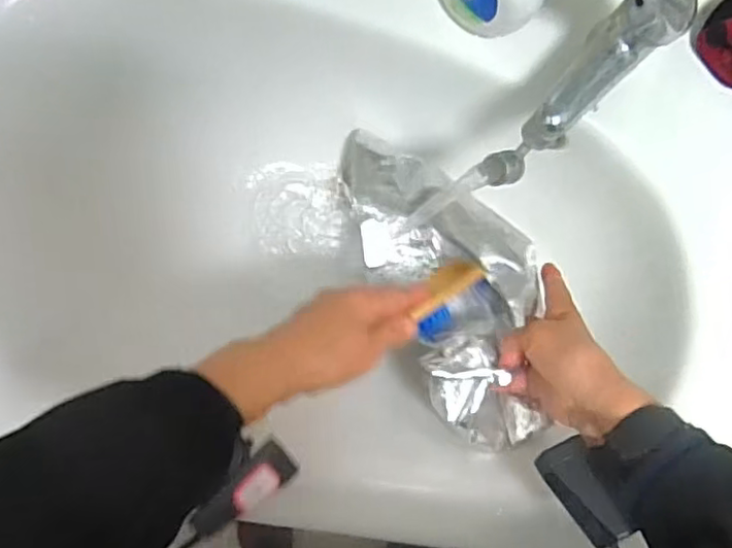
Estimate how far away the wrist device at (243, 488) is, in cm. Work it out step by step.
Opposite edges: (188, 527), (289, 453)
Real size: about 7.5 cm
Apparent size = sqrt((289 - 188)^2 + (527 - 453)^2) = 125 px
Focal length: about 660 px
Distance from the camera = focal length * real size / apparent size = 660 * 7.5 / 125 = 39.6 cm
